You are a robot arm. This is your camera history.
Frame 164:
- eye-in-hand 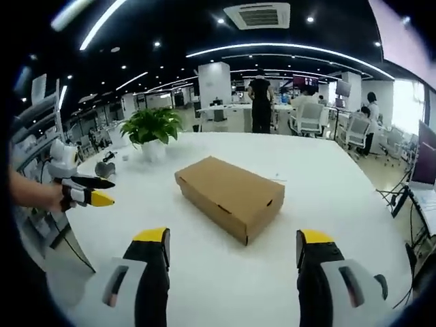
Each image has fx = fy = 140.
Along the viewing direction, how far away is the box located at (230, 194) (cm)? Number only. 32.4
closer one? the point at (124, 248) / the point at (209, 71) point at (124, 248)
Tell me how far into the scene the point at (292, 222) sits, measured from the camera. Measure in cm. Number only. 33.7
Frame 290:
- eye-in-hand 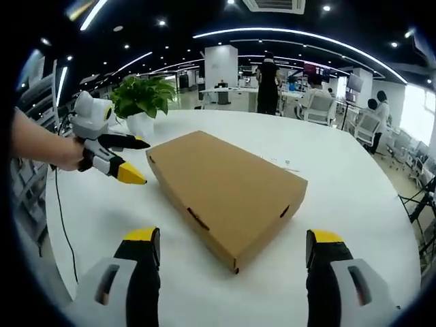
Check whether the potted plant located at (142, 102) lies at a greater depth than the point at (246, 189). Yes
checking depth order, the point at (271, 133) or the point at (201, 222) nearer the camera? point at (201, 222)
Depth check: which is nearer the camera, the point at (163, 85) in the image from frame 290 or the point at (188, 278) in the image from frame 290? point at (188, 278) in the image from frame 290
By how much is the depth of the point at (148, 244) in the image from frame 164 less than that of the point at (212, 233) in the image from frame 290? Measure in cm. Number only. 4.8
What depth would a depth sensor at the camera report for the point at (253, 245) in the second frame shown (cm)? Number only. 12.4
